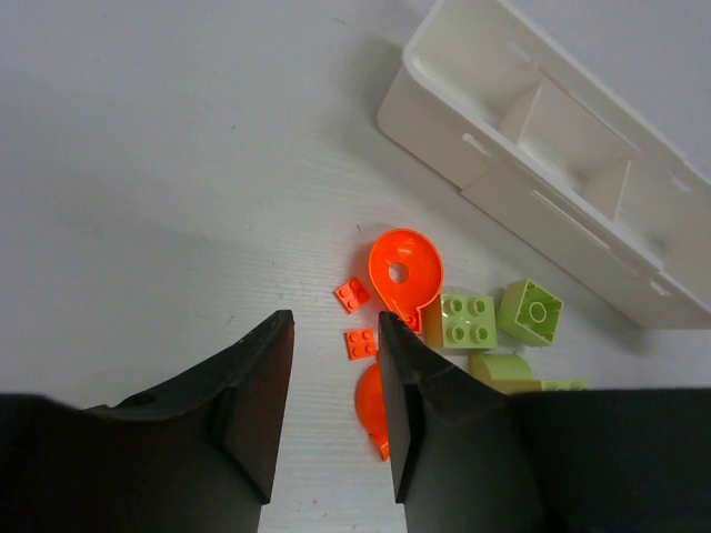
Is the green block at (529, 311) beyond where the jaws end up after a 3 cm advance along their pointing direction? Yes.
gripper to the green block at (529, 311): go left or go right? right
